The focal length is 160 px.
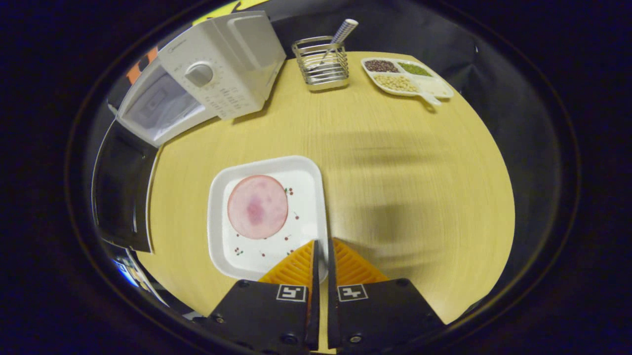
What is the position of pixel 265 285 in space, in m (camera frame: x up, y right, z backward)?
(-0.066, -0.029, -0.066)

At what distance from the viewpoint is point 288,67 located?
0.29m

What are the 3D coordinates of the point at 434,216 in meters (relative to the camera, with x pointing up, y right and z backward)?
(-0.042, 0.125, -0.131)

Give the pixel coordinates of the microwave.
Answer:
(197,81)

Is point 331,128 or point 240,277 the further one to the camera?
point 331,128

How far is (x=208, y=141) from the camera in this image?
24.2cm

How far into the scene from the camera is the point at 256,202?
0.17 meters

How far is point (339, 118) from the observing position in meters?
0.20

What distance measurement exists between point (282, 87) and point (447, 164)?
12.56 inches

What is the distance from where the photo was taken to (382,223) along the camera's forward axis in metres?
0.14

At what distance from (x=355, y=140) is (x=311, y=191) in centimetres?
8.6

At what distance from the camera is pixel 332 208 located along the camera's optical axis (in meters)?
0.16

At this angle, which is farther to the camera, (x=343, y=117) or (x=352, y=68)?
(x=352, y=68)

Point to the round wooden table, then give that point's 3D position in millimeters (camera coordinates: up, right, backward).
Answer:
[419,172], at (12, 115, -150)

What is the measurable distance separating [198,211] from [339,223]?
0.22m

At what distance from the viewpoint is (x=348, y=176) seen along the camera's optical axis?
0.546 feet

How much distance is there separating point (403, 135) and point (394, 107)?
0.06m

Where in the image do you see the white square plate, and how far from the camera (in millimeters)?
(219, 190), 182 millimeters

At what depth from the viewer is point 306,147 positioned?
0.19 meters

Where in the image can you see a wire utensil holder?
(321, 66)

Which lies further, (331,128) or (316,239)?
(331,128)
